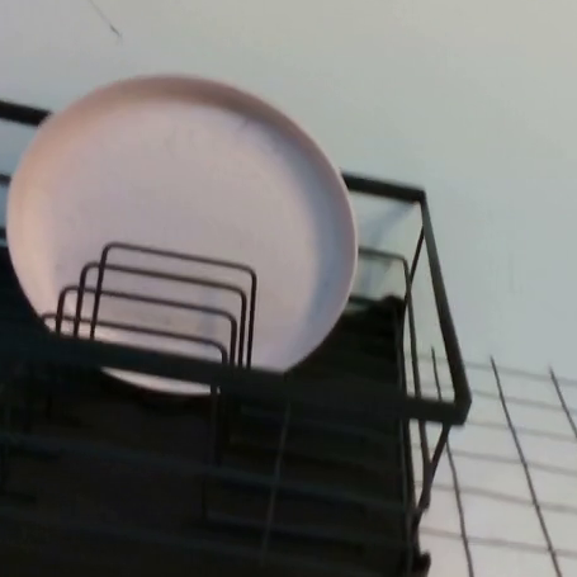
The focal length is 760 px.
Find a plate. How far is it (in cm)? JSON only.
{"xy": [165, 166], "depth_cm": 39.7}
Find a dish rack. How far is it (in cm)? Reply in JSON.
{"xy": [275, 476], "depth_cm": 35.9}
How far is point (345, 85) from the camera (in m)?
0.452
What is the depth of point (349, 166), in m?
0.472
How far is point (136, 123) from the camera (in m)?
0.392
